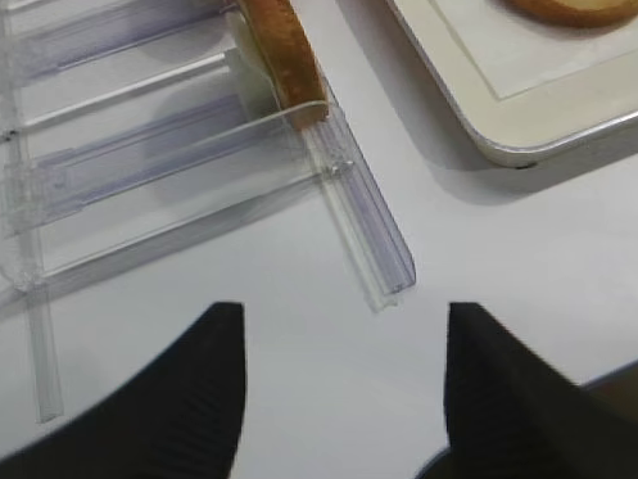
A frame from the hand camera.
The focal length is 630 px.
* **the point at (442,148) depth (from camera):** 33.4 centimeters.
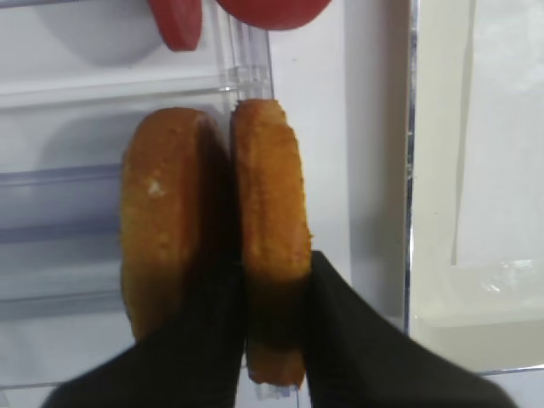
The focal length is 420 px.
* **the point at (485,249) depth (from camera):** 21.6 centimeters.
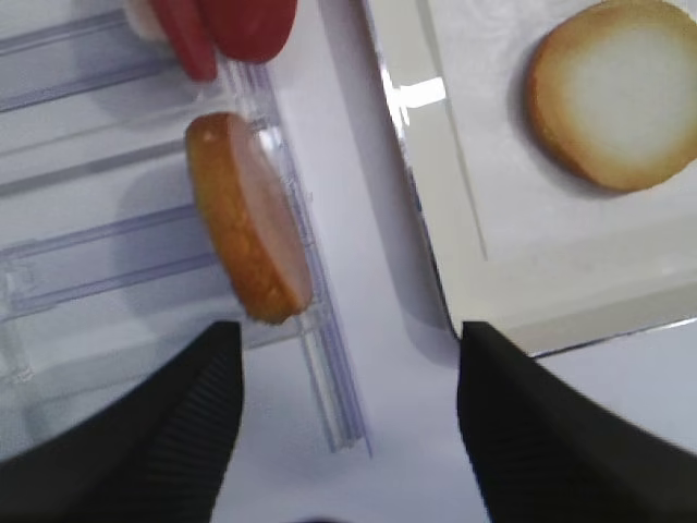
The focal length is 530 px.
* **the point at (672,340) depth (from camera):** 29.6 centimeters.
